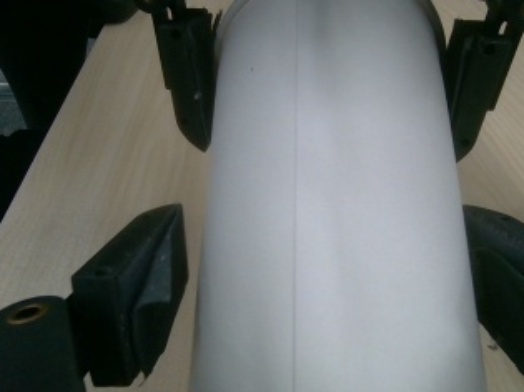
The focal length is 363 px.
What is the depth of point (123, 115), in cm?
22.3
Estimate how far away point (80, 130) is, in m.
0.21
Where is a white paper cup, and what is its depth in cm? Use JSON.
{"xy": [333, 207], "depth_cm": 6.1}
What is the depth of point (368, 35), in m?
0.07
